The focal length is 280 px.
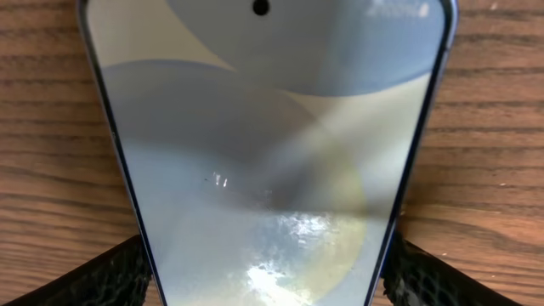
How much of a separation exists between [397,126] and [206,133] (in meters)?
0.044

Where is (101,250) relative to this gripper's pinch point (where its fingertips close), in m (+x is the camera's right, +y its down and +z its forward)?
(-0.063, 0.003, 0.008)

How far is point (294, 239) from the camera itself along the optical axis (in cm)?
7.8

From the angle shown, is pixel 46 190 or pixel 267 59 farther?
pixel 46 190

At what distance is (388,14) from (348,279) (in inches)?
2.90

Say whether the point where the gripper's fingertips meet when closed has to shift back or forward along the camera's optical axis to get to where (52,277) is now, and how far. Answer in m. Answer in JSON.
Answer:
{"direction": "forward", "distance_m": 0.018}

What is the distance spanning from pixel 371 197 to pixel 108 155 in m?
0.076

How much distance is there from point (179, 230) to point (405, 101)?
0.067 meters

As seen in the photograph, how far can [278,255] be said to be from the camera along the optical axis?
0.267ft

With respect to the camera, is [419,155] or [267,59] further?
[419,155]

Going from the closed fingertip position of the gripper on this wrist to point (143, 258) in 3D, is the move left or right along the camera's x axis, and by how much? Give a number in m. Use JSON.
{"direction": "left", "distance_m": 0.041}

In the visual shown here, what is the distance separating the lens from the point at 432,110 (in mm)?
71

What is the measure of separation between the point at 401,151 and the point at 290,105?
29 mm

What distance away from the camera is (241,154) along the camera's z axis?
67 millimetres

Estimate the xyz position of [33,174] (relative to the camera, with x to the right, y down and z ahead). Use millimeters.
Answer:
(-77, 7, 88)

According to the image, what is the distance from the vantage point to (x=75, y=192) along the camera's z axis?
9.0 centimetres

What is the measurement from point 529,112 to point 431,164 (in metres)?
0.026

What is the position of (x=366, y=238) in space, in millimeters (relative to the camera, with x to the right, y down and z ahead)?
(27, 24, 78)

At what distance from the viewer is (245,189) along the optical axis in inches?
2.80

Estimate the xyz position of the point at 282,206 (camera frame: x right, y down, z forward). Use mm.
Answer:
(3, 14, 73)

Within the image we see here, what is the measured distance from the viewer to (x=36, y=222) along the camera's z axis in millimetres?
98

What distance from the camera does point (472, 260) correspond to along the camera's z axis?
9.7cm

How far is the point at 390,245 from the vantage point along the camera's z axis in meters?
0.093

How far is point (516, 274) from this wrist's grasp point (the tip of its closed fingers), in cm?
9.0

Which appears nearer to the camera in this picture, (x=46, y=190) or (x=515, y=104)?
(x=515, y=104)
